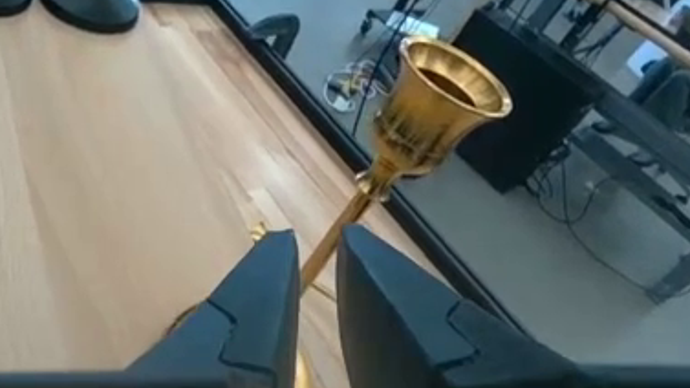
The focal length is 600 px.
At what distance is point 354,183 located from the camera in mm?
666

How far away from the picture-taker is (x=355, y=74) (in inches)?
113.92

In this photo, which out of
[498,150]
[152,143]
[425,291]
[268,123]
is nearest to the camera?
[425,291]

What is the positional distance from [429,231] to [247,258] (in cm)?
56.7

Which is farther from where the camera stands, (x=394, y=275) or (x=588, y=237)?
(x=588, y=237)

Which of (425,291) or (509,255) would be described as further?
(509,255)

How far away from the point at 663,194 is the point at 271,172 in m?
2.834

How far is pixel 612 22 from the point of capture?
3.025 metres

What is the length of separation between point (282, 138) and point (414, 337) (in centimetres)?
60.2

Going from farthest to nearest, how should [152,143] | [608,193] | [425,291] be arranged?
[608,193] > [152,143] > [425,291]

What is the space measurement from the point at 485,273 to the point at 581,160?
54.66 inches

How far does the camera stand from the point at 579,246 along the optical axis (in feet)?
9.127

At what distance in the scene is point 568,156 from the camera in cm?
317.7

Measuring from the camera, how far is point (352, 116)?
258.3 cm

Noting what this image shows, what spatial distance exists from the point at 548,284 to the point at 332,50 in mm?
1487

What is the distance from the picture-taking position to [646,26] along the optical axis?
2514 millimetres

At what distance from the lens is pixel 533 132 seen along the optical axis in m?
2.650

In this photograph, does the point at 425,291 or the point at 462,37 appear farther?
the point at 462,37

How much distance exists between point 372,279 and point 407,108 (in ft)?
0.284

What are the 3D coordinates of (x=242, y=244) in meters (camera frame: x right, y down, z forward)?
(-0.053, 0.025, 0.301)

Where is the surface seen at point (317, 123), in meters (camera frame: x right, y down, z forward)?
(-0.035, -0.085, 0.711)

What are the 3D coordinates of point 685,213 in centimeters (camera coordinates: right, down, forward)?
(161.4, 8.2, 308.8)

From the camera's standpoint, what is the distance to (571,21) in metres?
2.974
